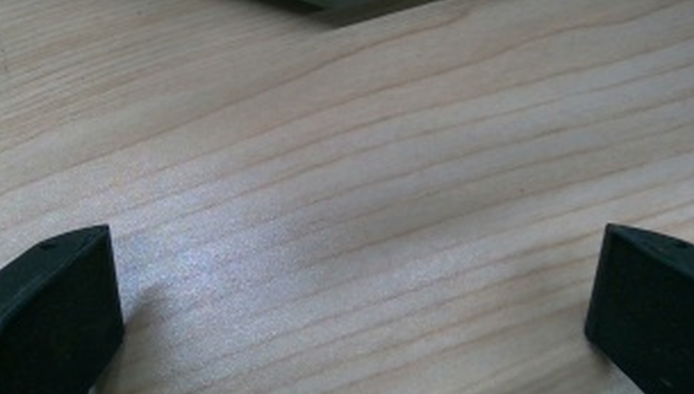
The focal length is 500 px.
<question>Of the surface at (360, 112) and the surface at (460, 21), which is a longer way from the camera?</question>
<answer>The surface at (460, 21).</answer>
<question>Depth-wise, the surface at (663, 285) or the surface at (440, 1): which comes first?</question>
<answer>The surface at (663, 285).</answer>
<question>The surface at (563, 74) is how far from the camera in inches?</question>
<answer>7 inches.</answer>
